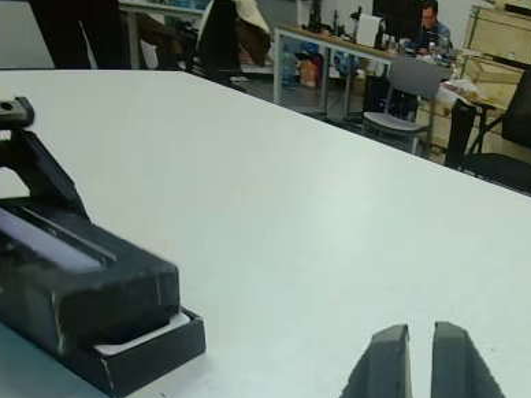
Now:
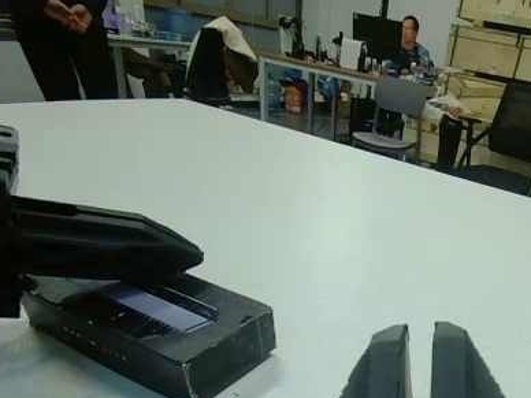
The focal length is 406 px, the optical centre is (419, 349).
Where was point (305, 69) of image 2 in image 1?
[322, 43]
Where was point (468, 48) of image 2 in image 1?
[488, 31]
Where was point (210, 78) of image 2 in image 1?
[221, 49]
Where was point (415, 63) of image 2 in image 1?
[433, 43]
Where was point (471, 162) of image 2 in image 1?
[482, 149]
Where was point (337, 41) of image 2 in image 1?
[355, 16]
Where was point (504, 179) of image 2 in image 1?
[514, 169]
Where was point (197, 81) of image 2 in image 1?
[208, 51]
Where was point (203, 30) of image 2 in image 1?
[216, 0]
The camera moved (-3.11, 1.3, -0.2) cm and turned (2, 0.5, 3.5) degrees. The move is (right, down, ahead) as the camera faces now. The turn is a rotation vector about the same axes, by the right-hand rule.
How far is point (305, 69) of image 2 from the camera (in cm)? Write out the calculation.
Same point in image 1: (322, 43)
Lens distortion: small
Corrected for the turn = (322, 43) rotated by (-2, -0.5, -3.5) degrees = (303, 70)
Disparity in x = 303 − 305 = -2 px, too small to triangulate
Depth ≈ 305.7 cm
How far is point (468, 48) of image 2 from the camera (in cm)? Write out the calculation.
Same point in image 1: (488, 31)
Lens distortion: small
Corrected for the turn = (488, 31) rotated by (-2, -0.5, -3.5) degrees = (464, 50)
Disparity in x = 464 − 468 = -4 px, too small to triangulate
Depth ≈ 271.0 cm
